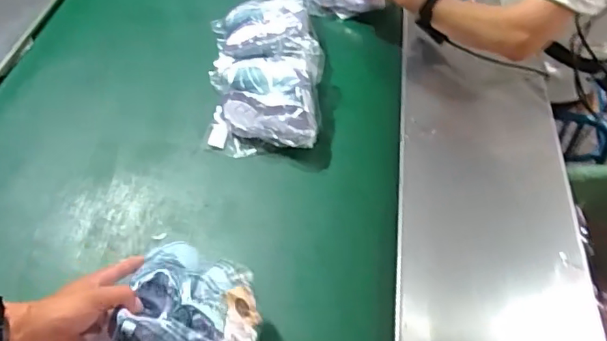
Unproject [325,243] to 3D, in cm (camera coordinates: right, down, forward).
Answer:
(3.0, 10.9, 78.6)

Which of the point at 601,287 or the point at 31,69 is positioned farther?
the point at 601,287

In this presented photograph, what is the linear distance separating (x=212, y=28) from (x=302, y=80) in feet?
1.099

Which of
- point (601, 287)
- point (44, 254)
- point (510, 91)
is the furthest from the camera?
point (601, 287)

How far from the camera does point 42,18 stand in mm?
1071

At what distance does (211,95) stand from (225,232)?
1.022 feet

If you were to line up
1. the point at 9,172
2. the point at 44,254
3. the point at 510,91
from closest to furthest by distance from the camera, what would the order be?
1. the point at 44,254
2. the point at 9,172
3. the point at 510,91

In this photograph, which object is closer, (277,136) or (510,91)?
(277,136)

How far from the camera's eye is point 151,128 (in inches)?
37.68

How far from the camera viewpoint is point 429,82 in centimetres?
101.9

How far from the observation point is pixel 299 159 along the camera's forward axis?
0.885 meters

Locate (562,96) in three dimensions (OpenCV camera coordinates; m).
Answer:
(0.550, -0.162, 1.144)

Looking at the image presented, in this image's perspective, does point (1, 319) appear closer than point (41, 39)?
Yes

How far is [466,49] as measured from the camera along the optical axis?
96.2 centimetres

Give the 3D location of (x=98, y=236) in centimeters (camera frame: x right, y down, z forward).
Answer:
(-31.9, 10.3, 77.4)

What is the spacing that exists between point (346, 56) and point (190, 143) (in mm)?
419

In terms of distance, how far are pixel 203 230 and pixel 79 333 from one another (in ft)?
0.911

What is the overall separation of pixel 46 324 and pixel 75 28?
0.805m

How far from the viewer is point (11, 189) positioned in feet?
2.681

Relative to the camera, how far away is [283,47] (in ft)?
3.049

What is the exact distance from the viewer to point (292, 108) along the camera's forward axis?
2.756 feet

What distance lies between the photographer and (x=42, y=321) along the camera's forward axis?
1.594 ft

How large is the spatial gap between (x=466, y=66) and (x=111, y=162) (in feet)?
2.238
